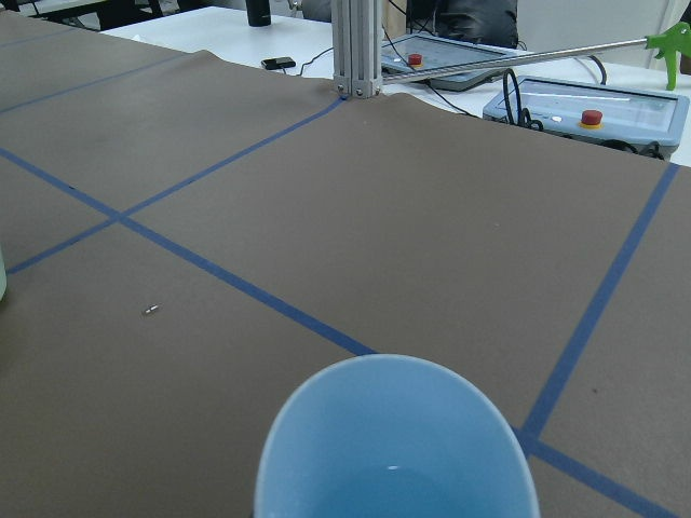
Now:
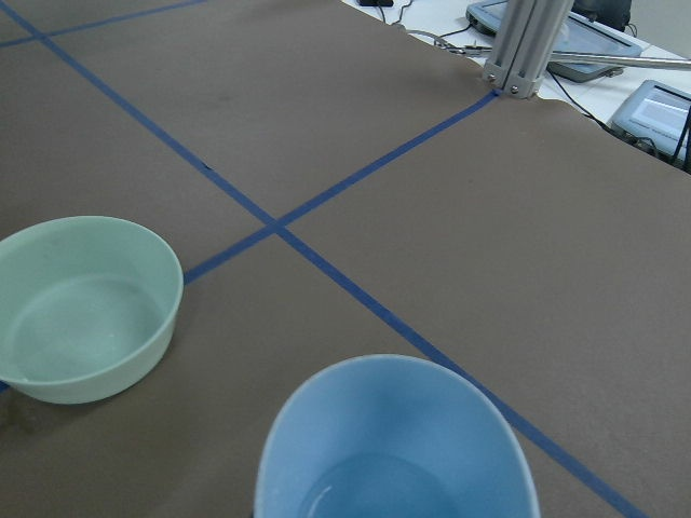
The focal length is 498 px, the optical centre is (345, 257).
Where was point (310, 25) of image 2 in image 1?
[191, 80]
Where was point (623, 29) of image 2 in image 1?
[514, 47]
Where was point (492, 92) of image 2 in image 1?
[340, 97]
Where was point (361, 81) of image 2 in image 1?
[226, 110]
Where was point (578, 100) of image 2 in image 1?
[456, 104]
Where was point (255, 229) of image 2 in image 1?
[97, 222]
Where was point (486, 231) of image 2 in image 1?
[309, 193]
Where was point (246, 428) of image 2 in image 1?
[52, 354]
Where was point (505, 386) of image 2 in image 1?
[296, 295]
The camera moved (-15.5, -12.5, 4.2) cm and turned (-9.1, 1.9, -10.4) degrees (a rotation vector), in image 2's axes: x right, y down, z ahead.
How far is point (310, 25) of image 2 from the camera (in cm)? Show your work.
In image 1: (191, 80)
Lens distortion: small
Corrected for the turn = (191, 80) rotated by (9.1, -1.9, 10.4) degrees = (205, -47)
Disparity in x = 205 − 310 = -105 px
Pixels from centre = 205 − 345 = -140 px
Depth = (focal length × move right − pixels from centre × move ahead) ÷ disparity = (498 × (-15.5) − (-140) × 4.2) ÷ (-105) = (-7719 − (-588)) ÷ (-105) = -7131 ÷ (-105) = 67.9 cm
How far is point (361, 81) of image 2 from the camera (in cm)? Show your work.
In image 1: (226, 110)
Lens distortion: small
Corrected for the turn = (226, 110) rotated by (9.1, -1.9, 10.4) degrees = (238, -5)
Disparity in x = 238 − 361 = -123 px
Pixels from centre = 238 − 345 = -107 px
Depth = (focal length × move right − pixels from centre × move ahead) ÷ disparity = (498 × (-15.5) − (-107) × 4.2) ÷ (-123) = (-7719 − (-449.4)) ÷ (-123) = -7269.6 ÷ (-123) = 59.1 cm
